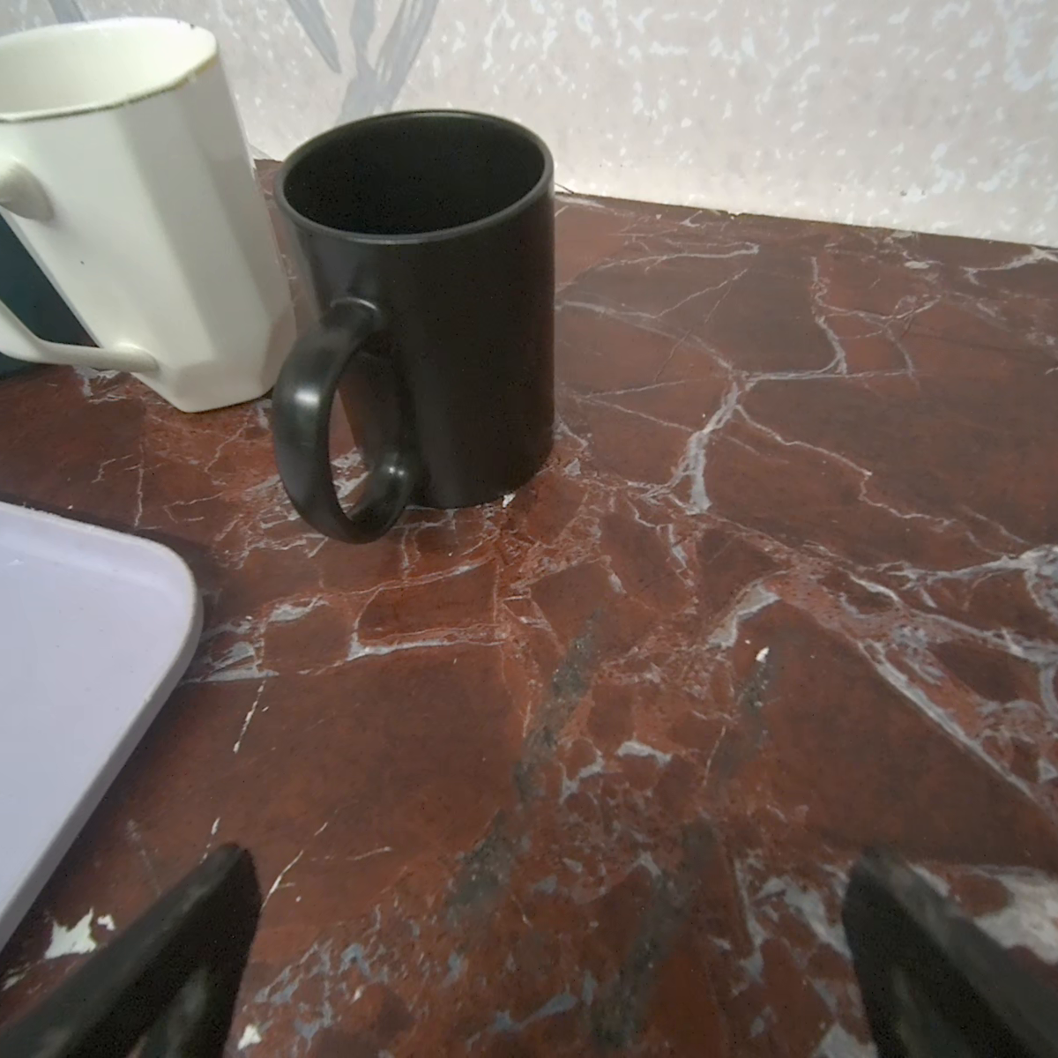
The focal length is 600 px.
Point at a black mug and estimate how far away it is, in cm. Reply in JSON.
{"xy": [413, 200], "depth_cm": 20.8}
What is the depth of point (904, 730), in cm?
17.1
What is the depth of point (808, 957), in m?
0.14
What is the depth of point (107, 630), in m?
0.19
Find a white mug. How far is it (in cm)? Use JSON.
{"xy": [90, 119], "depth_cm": 16.7}
